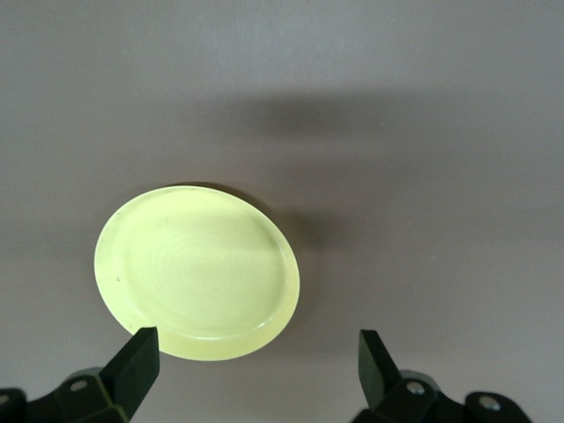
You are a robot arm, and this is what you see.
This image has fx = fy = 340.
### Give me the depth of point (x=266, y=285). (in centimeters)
32

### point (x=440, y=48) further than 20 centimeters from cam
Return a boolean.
true

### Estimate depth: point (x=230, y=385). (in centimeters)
38

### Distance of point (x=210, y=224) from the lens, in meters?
0.30

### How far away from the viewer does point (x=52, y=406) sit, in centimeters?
10

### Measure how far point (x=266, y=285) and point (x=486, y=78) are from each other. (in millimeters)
249

